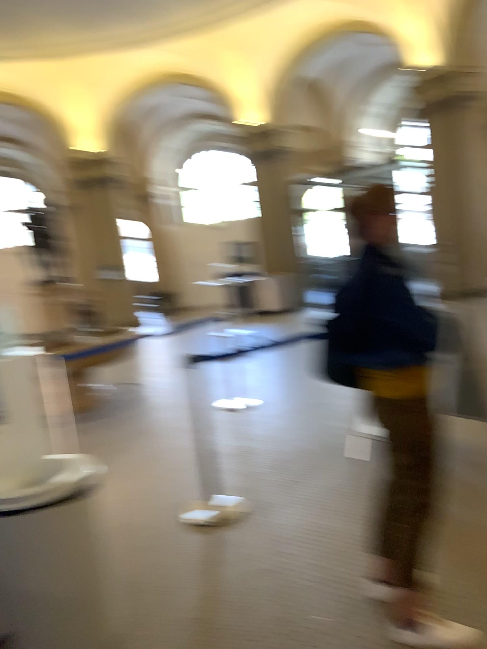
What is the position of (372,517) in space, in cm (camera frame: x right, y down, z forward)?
(53, 81, 225)

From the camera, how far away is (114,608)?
237 cm

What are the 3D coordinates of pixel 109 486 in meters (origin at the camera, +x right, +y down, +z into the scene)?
(-0.93, 1.13, 3.74)

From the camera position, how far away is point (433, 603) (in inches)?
87.7

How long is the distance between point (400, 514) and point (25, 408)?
171 centimetres

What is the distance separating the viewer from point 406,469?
1917mm

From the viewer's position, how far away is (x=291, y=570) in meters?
2.50

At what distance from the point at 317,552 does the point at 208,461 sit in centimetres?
156

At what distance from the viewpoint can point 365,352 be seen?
1.94 metres

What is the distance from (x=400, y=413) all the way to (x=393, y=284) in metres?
0.45

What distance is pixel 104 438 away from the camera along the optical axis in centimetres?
480

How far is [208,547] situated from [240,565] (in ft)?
0.88

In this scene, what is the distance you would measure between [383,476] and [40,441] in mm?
1565

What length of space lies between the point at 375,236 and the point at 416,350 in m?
0.43

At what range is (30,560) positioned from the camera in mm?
2006

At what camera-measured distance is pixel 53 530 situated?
6.70 feet

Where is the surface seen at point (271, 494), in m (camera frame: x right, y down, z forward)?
(0.17, 1.05, 3.33)

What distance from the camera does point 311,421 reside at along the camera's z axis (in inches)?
185
